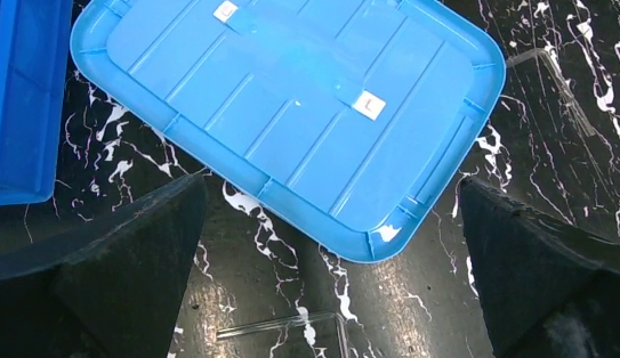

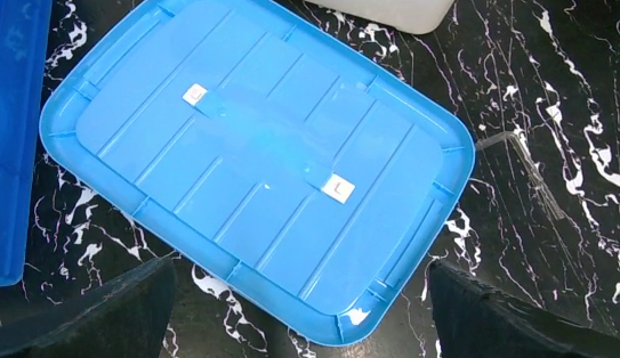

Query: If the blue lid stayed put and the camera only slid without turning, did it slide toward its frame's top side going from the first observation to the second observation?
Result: yes
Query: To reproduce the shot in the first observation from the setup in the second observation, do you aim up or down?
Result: down
